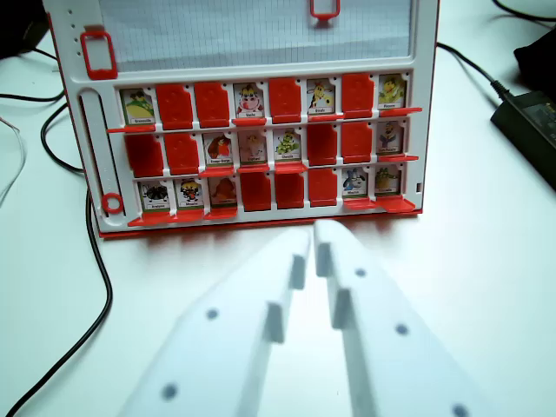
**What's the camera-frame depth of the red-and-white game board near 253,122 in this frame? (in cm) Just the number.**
25.7

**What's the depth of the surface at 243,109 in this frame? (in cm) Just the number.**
26.2

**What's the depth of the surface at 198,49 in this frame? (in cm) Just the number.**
24.3

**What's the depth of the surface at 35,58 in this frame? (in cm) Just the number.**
42.4

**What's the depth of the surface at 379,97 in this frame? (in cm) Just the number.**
26.7

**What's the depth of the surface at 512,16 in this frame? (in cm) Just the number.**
48.8

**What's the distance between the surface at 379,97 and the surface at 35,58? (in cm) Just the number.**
47.7

